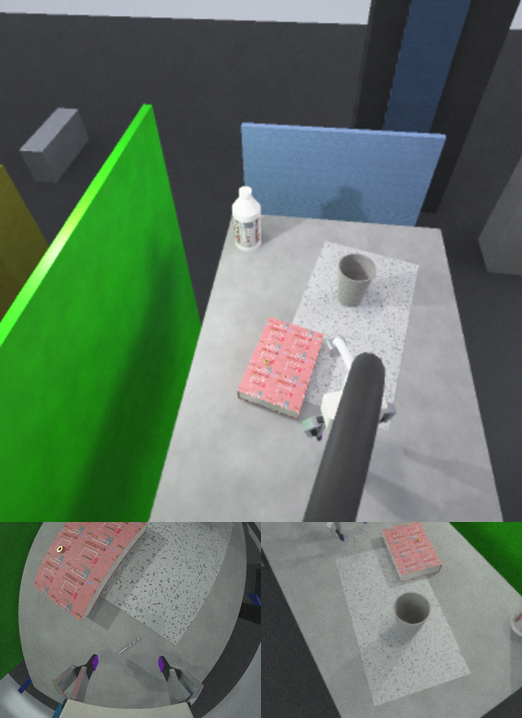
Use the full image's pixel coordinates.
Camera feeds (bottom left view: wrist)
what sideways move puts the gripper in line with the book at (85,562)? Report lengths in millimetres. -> It comes to 58 mm to the left.
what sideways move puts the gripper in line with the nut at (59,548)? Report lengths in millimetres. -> It comes to 105 mm to the left.
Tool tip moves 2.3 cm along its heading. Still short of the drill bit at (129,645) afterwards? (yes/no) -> Yes.
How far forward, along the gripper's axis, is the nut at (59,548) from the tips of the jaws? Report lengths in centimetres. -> 0.9 cm in the pointing direction.
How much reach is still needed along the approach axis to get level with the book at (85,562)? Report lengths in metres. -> That'd be 0.011 m.
